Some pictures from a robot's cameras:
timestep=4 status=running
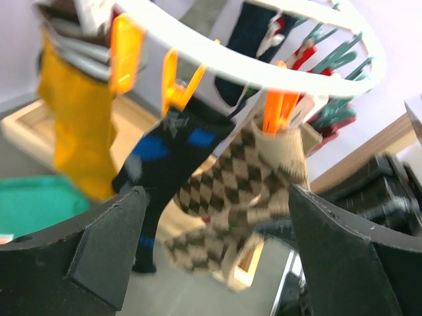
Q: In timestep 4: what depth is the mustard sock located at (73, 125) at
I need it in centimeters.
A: approx. 32.7 cm
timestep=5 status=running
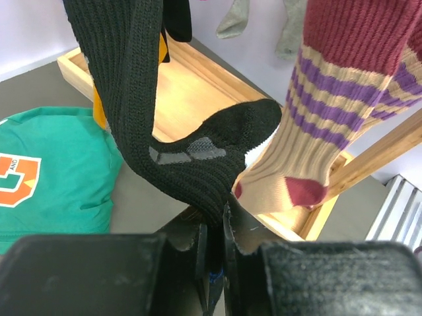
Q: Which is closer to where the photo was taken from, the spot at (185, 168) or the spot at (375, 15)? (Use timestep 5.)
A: the spot at (185, 168)
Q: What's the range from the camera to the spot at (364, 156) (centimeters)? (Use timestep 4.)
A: approx. 36.8 cm
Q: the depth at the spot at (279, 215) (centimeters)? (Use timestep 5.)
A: approx. 45.9 cm
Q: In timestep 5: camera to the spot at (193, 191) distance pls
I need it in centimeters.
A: approx. 9.0 cm
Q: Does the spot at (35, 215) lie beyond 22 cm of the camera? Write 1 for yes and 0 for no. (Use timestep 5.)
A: 1
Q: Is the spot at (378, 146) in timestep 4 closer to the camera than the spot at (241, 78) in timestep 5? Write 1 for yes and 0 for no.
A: 1
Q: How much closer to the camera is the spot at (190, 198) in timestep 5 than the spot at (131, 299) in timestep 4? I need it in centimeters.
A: 35.1 cm
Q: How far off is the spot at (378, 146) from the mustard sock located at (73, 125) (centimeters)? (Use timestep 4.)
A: approx. 41.0 cm
